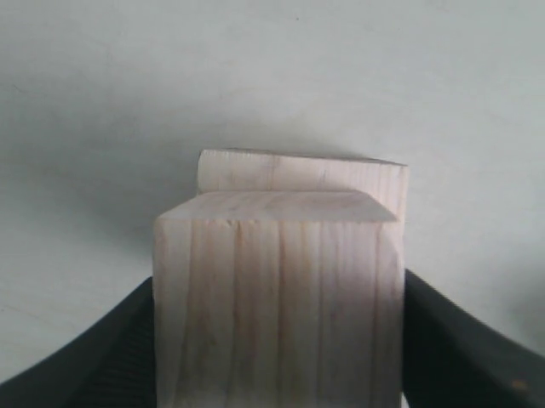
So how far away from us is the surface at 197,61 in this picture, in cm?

Its depth is about 23.7 centimeters.

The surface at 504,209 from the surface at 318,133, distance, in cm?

approx 10.9 centimeters

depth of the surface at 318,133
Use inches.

It's about 9.3 inches away.

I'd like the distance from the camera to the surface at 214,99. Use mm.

Approximately 239 millimeters.

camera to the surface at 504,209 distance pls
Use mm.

About 230 millimeters from the camera.

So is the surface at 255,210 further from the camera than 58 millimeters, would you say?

yes

